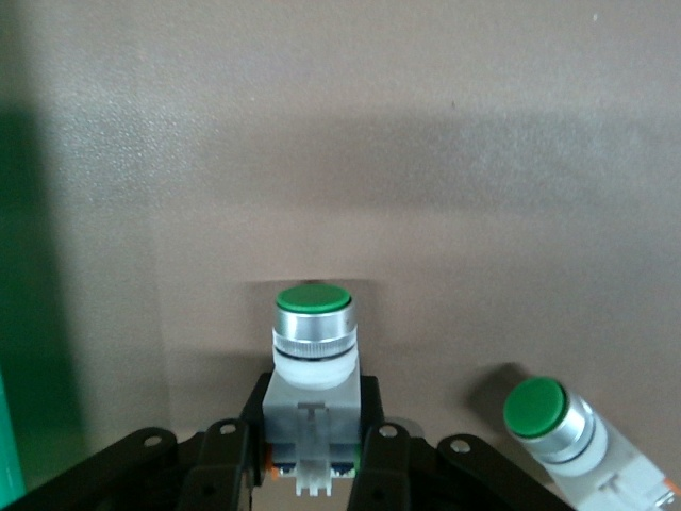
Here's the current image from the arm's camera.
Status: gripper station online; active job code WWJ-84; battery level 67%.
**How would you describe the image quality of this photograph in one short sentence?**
The image is somewhat soft and grainy, with muted lighting and faint shadows on the surface.

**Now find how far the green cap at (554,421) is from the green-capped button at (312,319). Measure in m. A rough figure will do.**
The distance is about 0.09m.

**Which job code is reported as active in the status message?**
WWJ-84

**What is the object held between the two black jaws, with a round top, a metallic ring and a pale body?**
A push-button switch

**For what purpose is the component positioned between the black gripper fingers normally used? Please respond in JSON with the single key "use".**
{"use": "pressing to operate or control an electrical circuit"}

